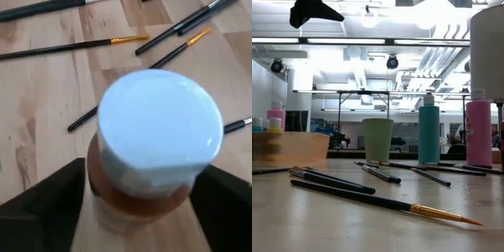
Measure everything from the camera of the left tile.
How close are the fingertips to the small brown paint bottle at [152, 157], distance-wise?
2.5 inches.
